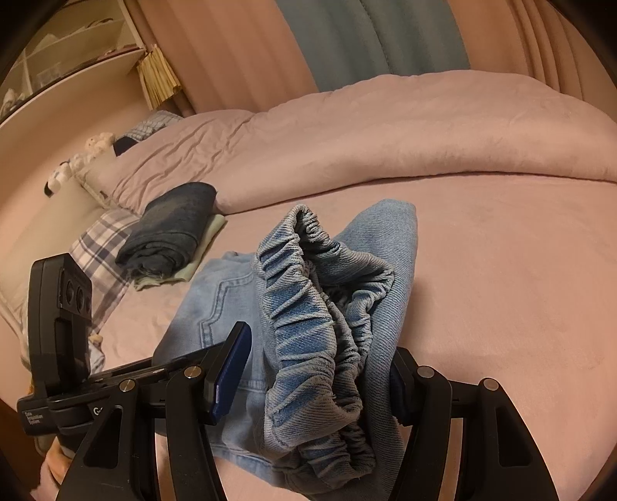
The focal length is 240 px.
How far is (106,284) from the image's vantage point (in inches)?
18.31

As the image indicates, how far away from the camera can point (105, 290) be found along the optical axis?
460 millimetres

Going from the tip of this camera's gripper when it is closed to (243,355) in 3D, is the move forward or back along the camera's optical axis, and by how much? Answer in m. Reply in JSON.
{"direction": "back", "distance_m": 0.034}

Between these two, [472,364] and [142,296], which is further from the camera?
[142,296]

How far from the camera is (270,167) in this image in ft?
1.430

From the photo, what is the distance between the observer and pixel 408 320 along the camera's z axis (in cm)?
19.4

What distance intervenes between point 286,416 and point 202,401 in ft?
0.096

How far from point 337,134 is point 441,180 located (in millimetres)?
212

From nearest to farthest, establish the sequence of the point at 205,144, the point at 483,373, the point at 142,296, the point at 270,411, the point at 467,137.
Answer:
1. the point at 270,411
2. the point at 483,373
3. the point at 467,137
4. the point at 142,296
5. the point at 205,144

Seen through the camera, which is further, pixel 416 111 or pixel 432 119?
pixel 416 111

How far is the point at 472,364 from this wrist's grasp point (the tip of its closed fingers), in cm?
13.2

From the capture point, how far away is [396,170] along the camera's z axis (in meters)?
0.338

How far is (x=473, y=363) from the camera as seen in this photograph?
13.9 cm

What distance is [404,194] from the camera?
325 mm

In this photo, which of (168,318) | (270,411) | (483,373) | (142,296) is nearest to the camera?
(270,411)

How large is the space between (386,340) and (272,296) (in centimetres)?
4.9

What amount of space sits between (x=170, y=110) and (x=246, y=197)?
1.205 metres

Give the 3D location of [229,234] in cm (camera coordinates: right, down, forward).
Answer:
(-15.9, -5.6, 45.7)

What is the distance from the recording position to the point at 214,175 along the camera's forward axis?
0.589m

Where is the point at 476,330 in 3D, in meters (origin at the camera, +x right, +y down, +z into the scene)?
(0.139, 0.056, 0.157)

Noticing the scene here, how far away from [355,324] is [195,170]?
0.808m

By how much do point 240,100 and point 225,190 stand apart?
89.9 centimetres

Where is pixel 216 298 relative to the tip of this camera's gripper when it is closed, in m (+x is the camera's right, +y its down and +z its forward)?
(-0.081, -0.006, 0.065)

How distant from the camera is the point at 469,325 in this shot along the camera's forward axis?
163mm

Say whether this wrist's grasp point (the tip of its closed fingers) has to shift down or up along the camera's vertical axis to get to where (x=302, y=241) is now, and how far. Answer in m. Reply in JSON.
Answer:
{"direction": "up", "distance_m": 0.045}

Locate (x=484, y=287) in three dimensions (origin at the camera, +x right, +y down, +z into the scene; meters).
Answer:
(0.164, 0.023, 0.177)
